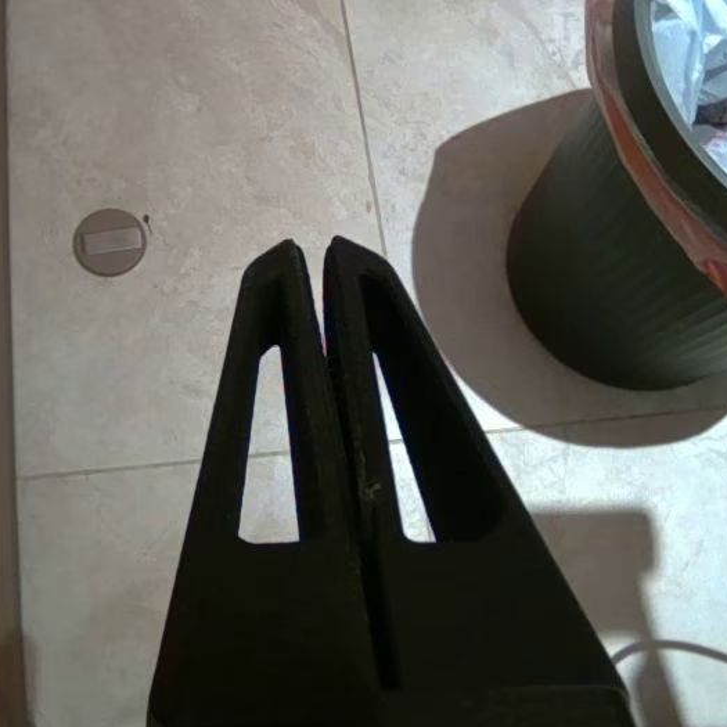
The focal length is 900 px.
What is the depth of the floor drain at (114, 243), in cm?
72.5
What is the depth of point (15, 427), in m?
0.666
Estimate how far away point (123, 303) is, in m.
0.709
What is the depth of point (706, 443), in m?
0.680
